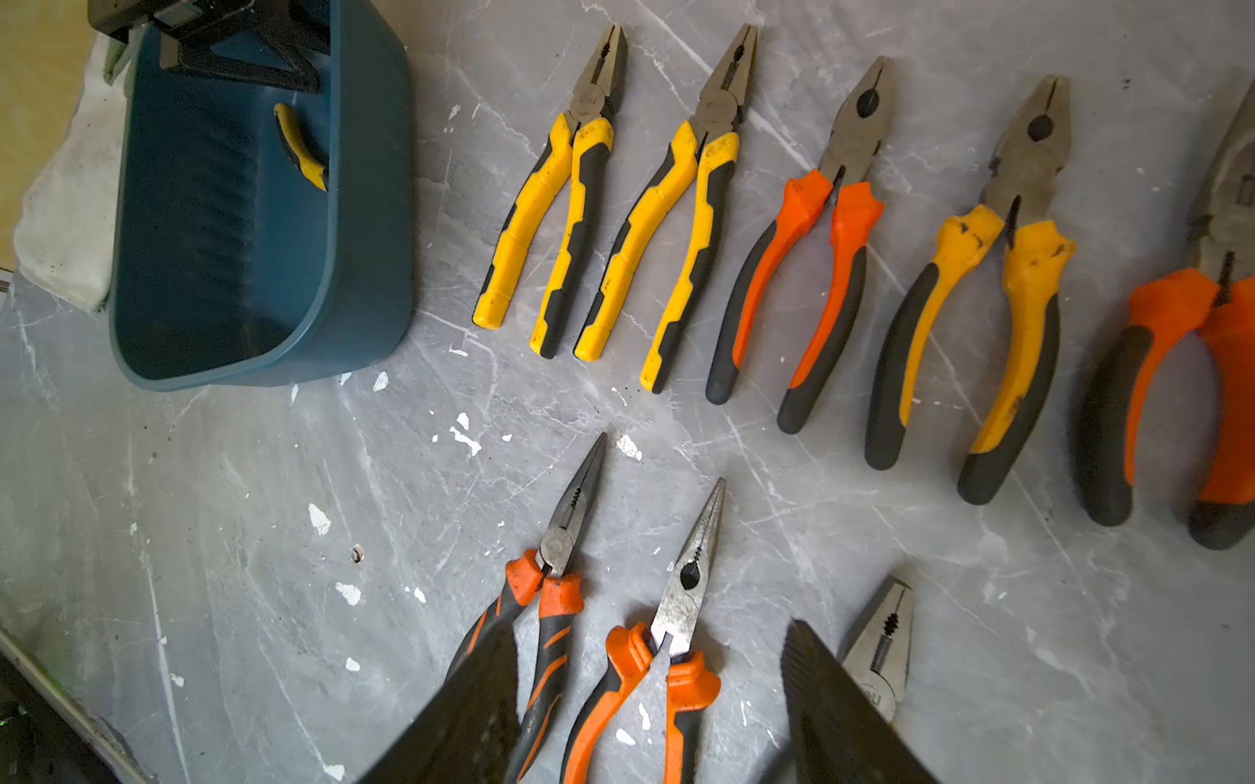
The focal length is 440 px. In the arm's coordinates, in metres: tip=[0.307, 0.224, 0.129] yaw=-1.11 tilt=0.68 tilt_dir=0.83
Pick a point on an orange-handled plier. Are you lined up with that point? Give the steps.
Orange-handled plier: pixel (634, 646)
Spot straight below the gripper: (708, 559)
Offset right in the picture ≈ -0.034 m
Offset up in the picture ≈ -0.038 m
Picture right, in the arm's axes = (cos(yaw), sin(yaw)) = (cos(-1.11), sin(-1.11)) = (0.445, -0.896)
Picture up, in the arm's axes = (-sin(yaw), cos(yaw)) = (0.896, 0.445)
Move = offset right × picture right + offset up × picture up = -0.034 × (0.445, -0.896) + (-0.038) × (0.896, 0.445) = (-0.049, 0.014) m
Target = tip + move = (0.307, 0.224) + (-0.049, 0.014) = (0.258, 0.238) m
Length of the move = √((-0.049)² + 0.014²) = 0.051 m
Lined up (within 0.02 m)? 0.051 ≥ 0.02, so no
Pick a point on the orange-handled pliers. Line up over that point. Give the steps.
Orange-handled pliers: pixel (860, 126)
Spot straight below the gripper: (708, 559)
Offset right in the picture ≈ 0.071 m
Offset up in the picture ≈ 0.180 m
Picture right, in the arm's axes = (cos(yaw), sin(yaw)) = (cos(-1.11), sin(-1.11)) = (0.445, -0.896)
Picture up, in the arm's axes = (-sin(yaw), cos(yaw)) = (0.896, 0.445)
Move = offset right × picture right + offset up × picture up = 0.071 × (0.445, -0.896) + 0.180 × (0.896, 0.445) = (0.193, 0.016) m
Target = tip + move = (0.307, 0.224) + (0.193, 0.016) = (0.500, 0.240) m
Length of the move = √(0.193² + 0.016²) = 0.194 m
Lined up already (within 0.02 m)? 0.194 ≥ 0.02, so no
